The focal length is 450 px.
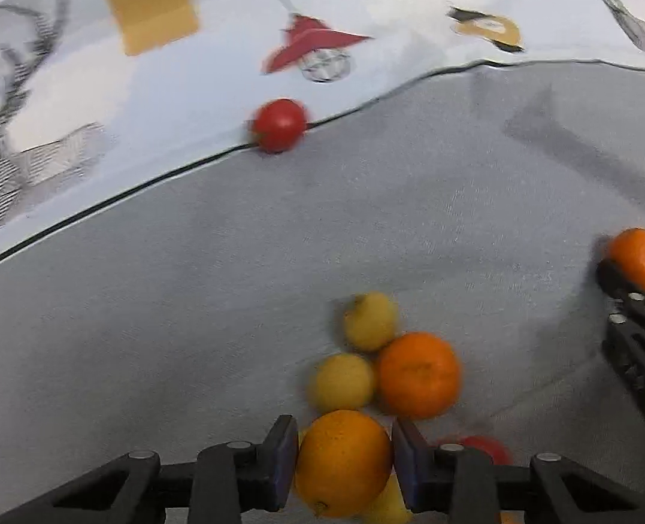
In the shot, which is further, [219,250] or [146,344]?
[219,250]

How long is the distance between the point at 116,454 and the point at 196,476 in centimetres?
12.5

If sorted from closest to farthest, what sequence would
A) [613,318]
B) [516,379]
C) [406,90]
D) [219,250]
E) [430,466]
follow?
[430,466] < [613,318] < [516,379] < [219,250] < [406,90]

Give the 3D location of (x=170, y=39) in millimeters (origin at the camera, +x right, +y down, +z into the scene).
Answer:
(-114, -169, 292)

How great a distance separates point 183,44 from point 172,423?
26.0cm

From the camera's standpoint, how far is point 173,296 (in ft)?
0.697

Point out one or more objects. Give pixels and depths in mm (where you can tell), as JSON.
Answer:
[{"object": "red tomato", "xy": [278, 126], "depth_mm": 237}, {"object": "partly hidden red fruit", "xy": [486, 449]}]

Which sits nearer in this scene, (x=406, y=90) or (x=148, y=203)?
(x=148, y=203)

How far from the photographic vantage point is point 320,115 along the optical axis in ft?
0.860

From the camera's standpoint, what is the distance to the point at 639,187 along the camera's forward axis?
23.9 cm

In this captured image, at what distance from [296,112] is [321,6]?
0.436 ft

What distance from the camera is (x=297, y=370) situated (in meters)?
0.195

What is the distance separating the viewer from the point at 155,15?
0.284 m

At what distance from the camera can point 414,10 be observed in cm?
30.8

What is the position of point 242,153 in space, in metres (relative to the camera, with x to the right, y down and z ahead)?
(-0.046, -0.063, 0.252)

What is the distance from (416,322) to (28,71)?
1.096 feet

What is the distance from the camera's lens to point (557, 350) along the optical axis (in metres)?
0.196

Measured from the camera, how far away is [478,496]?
0.072 m
